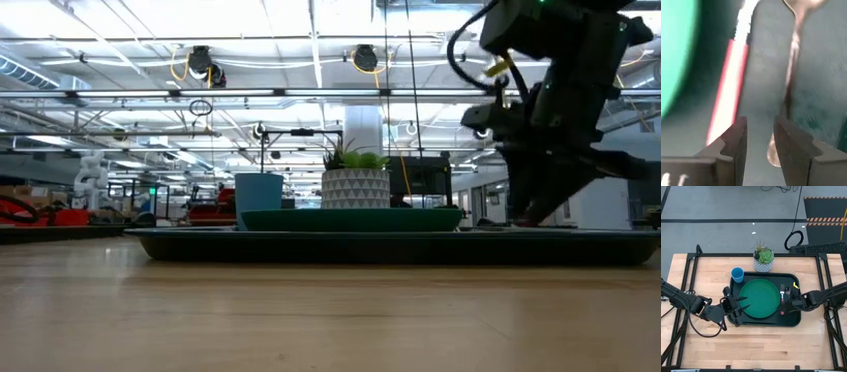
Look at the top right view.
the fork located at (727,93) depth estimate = 12 centimeters
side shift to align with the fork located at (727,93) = 2 centimeters left
